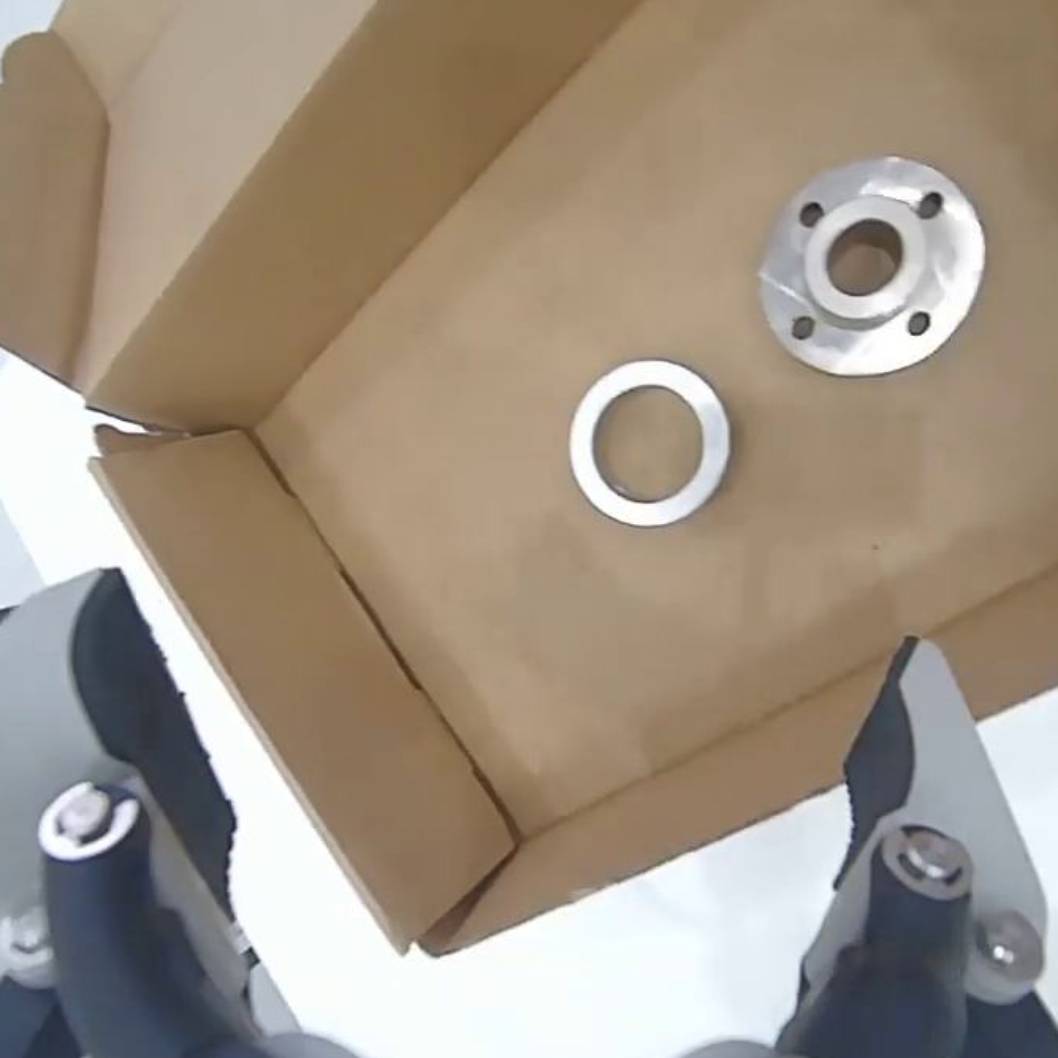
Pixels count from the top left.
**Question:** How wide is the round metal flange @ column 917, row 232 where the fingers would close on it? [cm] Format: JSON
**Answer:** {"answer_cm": 5.6}

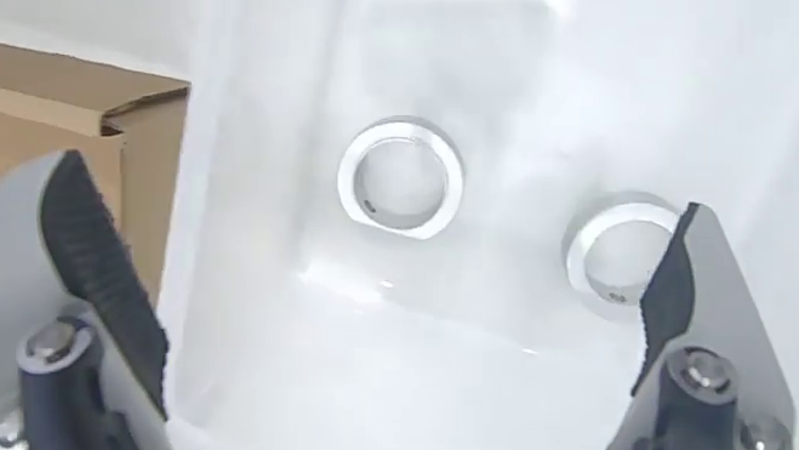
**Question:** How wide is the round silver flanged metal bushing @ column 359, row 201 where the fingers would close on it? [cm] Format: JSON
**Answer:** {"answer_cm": 4.9}

